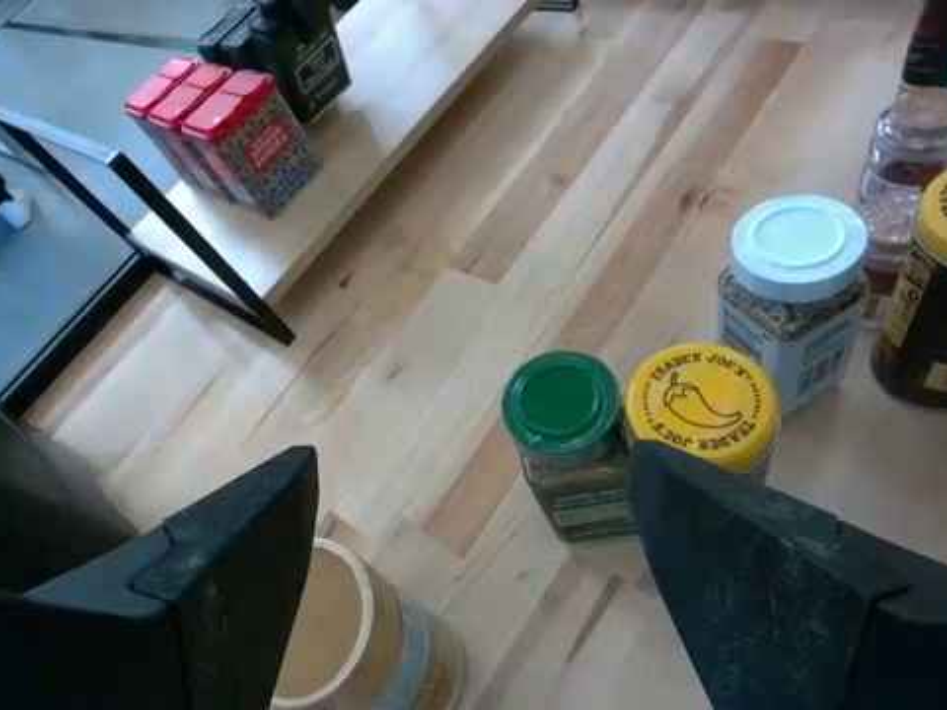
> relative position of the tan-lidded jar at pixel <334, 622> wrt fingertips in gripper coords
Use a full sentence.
The end effector reaches the tan-lidded jar at pixel <334, 622> with its fingertips after moving 36 mm to the left, 110 mm down and 85 mm forward.
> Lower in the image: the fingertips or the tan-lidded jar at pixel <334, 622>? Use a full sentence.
In the image, the tan-lidded jar at pixel <334, 622> appears lower than the fingertips.
